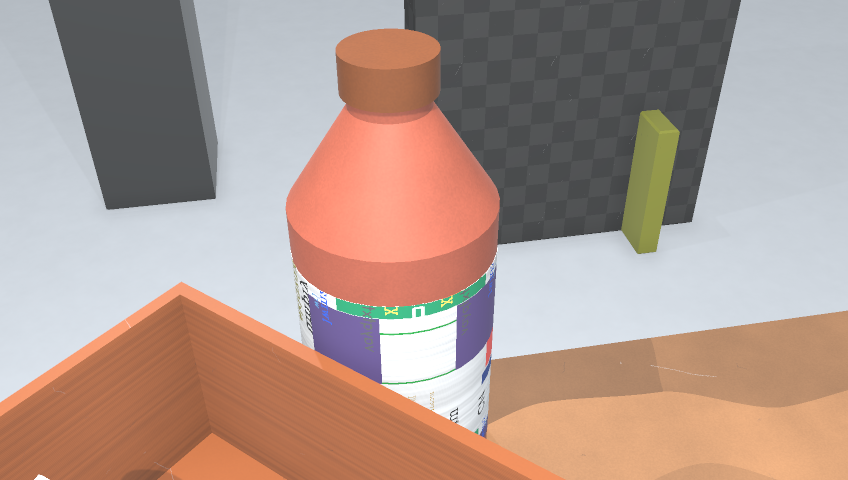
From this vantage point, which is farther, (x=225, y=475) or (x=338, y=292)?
(x=225, y=475)

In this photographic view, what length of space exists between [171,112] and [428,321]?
5.633 feet

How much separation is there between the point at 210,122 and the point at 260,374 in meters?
1.89

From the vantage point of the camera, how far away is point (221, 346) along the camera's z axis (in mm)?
289

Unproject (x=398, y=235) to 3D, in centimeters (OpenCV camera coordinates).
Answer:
(-0.7, -0.1, 23.4)

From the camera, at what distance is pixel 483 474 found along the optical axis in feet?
0.77

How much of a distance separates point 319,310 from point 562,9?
1.38m

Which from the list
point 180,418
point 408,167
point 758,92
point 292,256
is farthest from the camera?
point 758,92

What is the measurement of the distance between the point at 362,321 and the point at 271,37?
107.95 inches

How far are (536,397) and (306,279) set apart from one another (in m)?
0.14

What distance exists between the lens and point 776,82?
2.52 metres

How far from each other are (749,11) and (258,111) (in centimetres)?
186.9

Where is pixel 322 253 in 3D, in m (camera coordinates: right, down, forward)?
(-0.030, 0.004, 0.240)

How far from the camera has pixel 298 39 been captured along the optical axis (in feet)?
9.27

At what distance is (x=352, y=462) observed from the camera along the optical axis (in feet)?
0.90

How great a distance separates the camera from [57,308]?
5.431ft

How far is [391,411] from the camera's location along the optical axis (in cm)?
24.6

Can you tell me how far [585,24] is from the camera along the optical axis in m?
1.55

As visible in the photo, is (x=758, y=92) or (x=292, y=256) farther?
(x=758, y=92)

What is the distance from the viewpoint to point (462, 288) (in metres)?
0.25

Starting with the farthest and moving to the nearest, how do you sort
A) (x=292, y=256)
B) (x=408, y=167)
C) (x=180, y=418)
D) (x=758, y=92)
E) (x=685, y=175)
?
1. (x=758, y=92)
2. (x=685, y=175)
3. (x=180, y=418)
4. (x=292, y=256)
5. (x=408, y=167)

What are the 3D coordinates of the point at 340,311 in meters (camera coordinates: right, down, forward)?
(-0.026, 0.022, 0.249)
